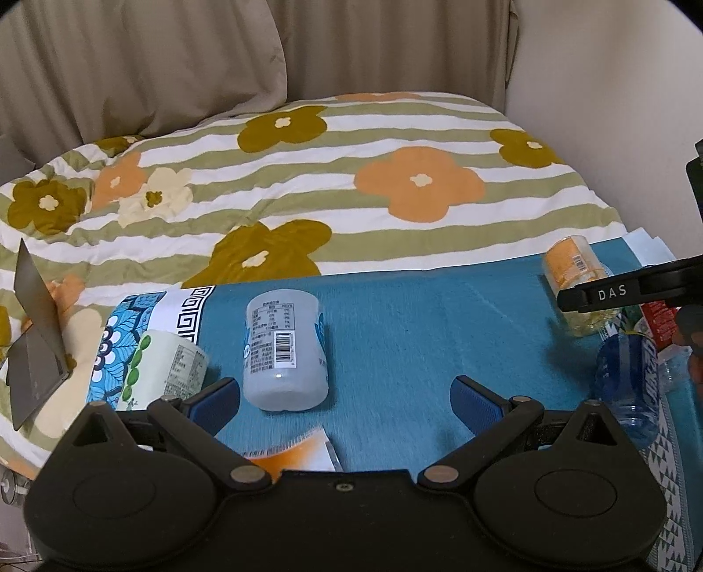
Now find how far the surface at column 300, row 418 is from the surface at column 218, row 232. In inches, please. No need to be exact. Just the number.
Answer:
21
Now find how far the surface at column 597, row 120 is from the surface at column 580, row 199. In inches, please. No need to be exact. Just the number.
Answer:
15
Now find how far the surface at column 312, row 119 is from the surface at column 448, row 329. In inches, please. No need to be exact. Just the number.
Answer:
33
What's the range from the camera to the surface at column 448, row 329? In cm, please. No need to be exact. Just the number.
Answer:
28
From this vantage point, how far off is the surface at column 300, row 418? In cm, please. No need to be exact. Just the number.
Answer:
24
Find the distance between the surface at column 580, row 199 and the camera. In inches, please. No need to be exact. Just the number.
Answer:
23
